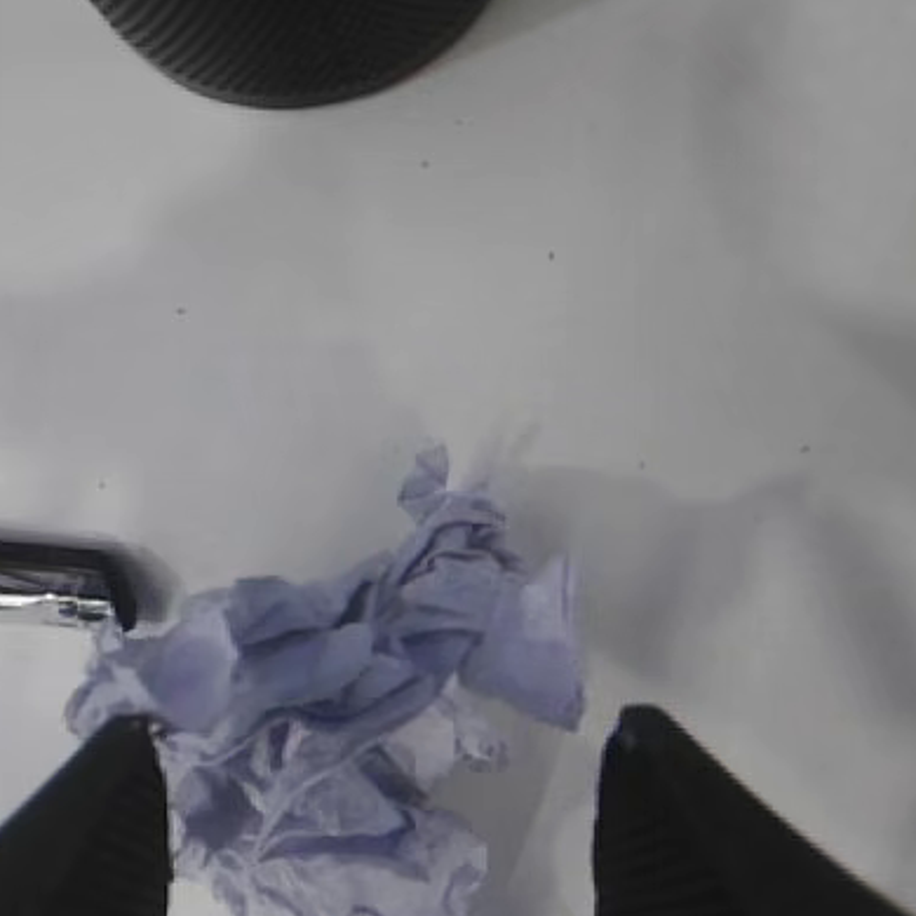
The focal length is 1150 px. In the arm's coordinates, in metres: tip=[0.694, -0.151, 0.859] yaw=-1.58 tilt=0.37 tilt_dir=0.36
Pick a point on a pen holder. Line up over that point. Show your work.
Pen holder: at (250, 43)
Where the gripper would land: (391, 695)
Gap right in the picture ~ -0.022 m
Gap up in the picture ~ 0.086 m
Picture right, in the arm's axes = (cos(yaw), sin(yaw)) = (cos(-1.58), sin(-1.58)) = (-0.009, -1.000)
Picture up, in the arm's axes = (-sin(yaw), cos(yaw)) = (1.000, -0.009)
Move = gap right * picture right + gap up * picture up = -0.022 * (-0.009, -1.000) + 0.086 * (1.000, -0.009) = (0.086, 0.021) m
New position = tip + move = (0.694, -0.151) + (0.086, 0.021) = (0.780, -0.130) m
Distance to move = sqrt(0.086**2 + 0.021**2) = 0.089 m
Lined up already (within 0.02 m)? 0.089 >= 0.02, so no
